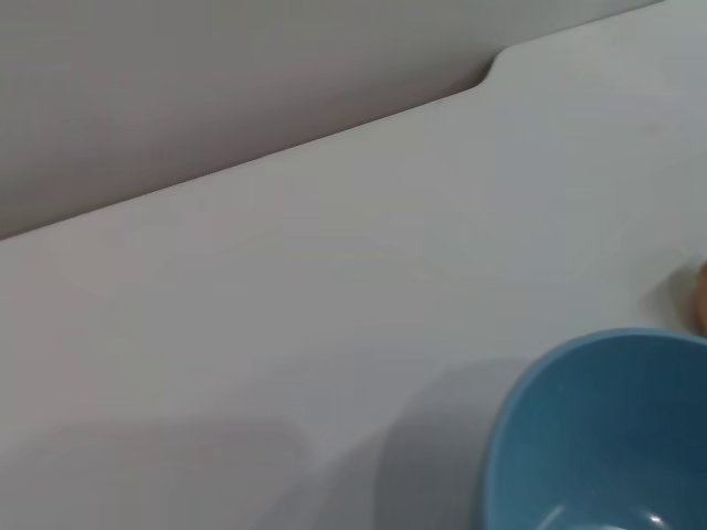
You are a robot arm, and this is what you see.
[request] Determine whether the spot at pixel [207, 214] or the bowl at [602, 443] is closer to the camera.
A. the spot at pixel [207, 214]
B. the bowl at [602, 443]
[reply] B
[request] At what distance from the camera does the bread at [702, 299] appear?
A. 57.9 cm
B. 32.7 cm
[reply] B
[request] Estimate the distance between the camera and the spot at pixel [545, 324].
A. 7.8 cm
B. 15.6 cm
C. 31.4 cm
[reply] C
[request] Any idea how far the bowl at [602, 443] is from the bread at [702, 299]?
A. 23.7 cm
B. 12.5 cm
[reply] B
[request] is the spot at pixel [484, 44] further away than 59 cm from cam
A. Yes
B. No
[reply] B
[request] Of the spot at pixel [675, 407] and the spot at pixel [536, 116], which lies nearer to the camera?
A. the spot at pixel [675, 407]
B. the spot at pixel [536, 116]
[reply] A
